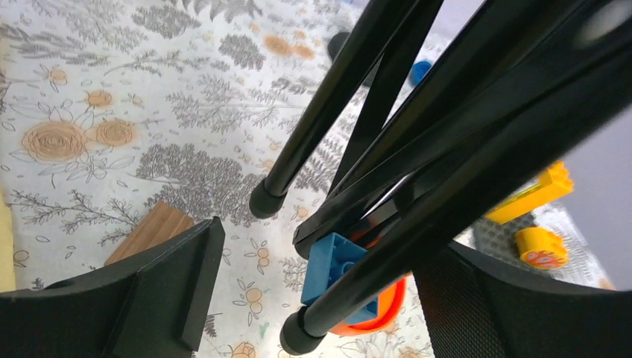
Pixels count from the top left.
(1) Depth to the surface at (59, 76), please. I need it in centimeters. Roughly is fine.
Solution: Maybe 28 centimeters.
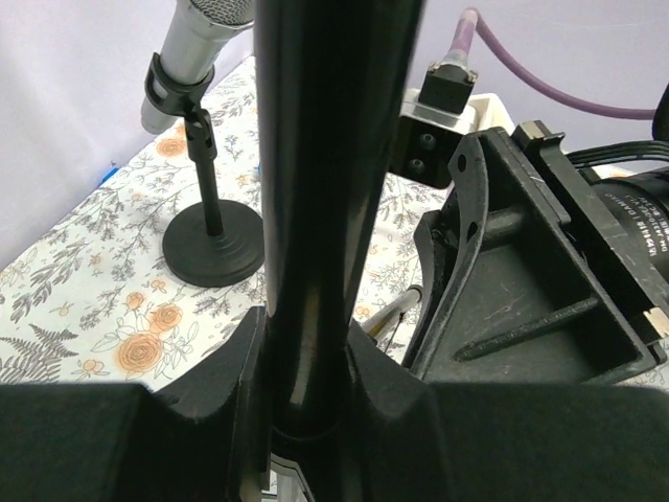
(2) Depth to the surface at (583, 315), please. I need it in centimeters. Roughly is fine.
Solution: Maybe 15 centimeters.
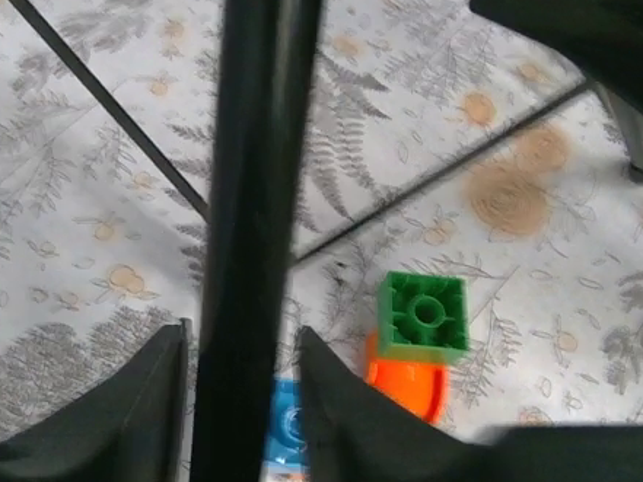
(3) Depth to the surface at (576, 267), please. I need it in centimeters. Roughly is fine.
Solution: Maybe 32 centimeters.
